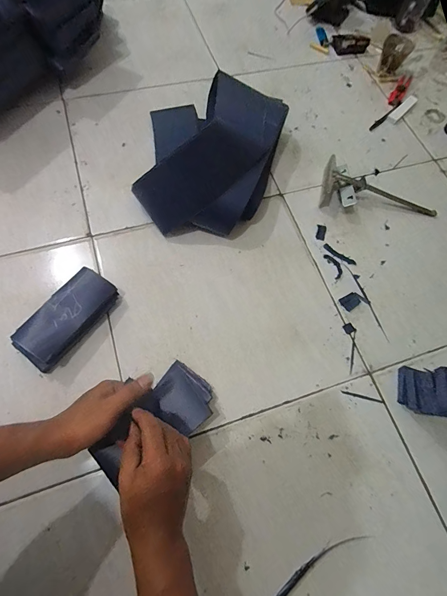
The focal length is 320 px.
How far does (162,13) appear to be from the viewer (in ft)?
2.95

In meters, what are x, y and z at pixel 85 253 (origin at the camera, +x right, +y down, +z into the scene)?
(-0.257, -0.083, 0.590)

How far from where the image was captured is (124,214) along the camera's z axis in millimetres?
626

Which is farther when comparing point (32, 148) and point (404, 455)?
point (32, 148)

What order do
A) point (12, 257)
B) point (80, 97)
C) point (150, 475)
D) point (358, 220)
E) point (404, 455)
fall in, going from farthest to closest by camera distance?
point (80, 97) → point (358, 220) → point (12, 257) → point (404, 455) → point (150, 475)

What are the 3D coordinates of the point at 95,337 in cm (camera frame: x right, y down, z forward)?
(-21.7, 6.7, 53.4)

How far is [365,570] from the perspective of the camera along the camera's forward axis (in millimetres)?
433

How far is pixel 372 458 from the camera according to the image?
491 mm

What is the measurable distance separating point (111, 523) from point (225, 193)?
0.54m

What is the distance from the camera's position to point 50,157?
673 millimetres

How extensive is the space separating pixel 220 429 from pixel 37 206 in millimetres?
548

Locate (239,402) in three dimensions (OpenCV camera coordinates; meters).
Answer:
(0.026, 0.168, 0.512)

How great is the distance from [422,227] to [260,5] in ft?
2.80

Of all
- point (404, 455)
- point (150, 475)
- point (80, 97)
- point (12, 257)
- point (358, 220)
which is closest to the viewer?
point (150, 475)

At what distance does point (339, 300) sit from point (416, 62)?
0.80 meters

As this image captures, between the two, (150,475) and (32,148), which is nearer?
(150,475)

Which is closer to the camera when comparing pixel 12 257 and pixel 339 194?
pixel 12 257

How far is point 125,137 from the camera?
705 mm

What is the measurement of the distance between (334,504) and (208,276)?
41.2 cm

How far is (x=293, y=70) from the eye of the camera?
848 mm

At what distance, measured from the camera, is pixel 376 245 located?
0.64m

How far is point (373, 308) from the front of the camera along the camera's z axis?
583 millimetres

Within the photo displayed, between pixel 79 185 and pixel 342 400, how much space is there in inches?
25.50
